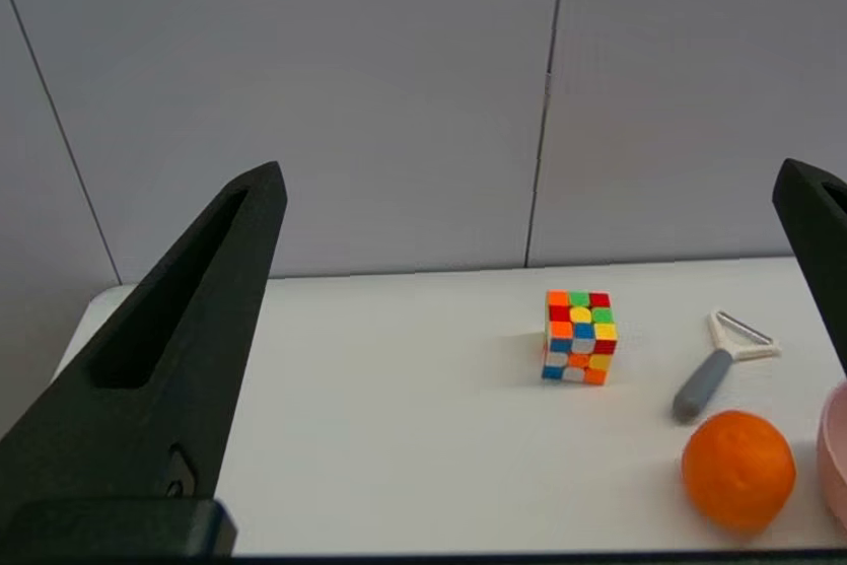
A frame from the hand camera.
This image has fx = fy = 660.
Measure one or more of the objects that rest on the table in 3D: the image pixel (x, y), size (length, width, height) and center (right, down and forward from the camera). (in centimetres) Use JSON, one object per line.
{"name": "orange fruit", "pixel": [738, 471], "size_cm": [6.7, 5.5, 7.5], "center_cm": [21.7, 14.3, 46.0]}
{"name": "colorful rubik's cube", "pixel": [580, 340], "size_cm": [5.6, 5.6, 5.7], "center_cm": [13.4, 5.0, 57.4]}

